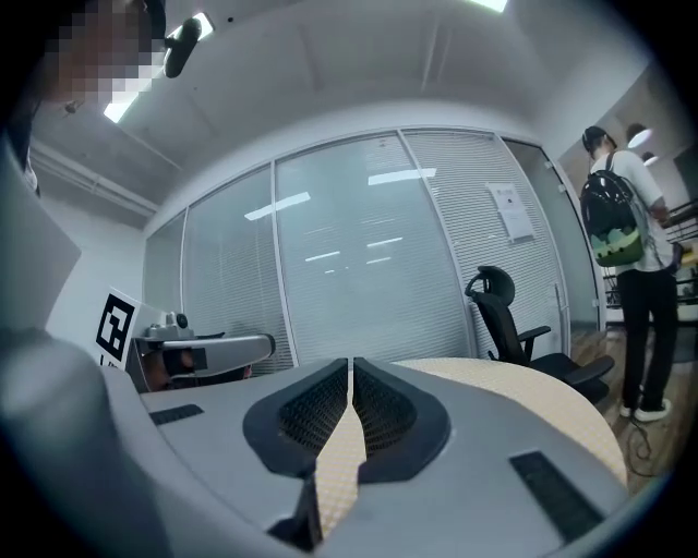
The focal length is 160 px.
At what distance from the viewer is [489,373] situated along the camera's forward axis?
0.410 m

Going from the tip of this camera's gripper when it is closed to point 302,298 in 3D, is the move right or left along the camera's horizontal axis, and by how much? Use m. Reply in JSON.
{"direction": "left", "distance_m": 0.285}

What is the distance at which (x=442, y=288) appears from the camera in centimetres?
90.6

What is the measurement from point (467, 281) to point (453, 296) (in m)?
0.135

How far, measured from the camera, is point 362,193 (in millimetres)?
1031

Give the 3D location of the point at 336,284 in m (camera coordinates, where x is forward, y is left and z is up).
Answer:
(0.972, 0.082, -0.044)

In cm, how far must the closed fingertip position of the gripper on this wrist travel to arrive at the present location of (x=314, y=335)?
91.4

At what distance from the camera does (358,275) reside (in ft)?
3.170

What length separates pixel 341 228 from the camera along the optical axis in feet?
3.321

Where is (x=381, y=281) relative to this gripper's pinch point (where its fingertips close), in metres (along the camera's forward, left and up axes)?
(0.842, -0.188, 0.029)

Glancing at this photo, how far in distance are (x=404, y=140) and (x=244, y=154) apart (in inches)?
57.39

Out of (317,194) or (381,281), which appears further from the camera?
(317,194)

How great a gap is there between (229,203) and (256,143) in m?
0.684

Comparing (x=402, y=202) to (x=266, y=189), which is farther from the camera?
(x=266, y=189)

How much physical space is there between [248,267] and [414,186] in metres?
1.288

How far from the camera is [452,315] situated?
880 mm

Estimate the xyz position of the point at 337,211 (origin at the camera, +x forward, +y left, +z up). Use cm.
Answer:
(103.0, 8.3, 43.0)

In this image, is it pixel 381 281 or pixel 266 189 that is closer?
pixel 381 281

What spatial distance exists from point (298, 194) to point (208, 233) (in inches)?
34.59

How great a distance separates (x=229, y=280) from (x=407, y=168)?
1537 mm

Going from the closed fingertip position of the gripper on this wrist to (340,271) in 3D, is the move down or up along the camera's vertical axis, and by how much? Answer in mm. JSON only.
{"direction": "up", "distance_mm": 88}

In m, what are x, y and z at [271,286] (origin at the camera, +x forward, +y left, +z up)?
(1.012, 0.517, -0.055)

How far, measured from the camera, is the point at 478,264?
0.891m

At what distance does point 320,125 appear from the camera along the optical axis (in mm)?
1153

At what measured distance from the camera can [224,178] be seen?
1.194 meters
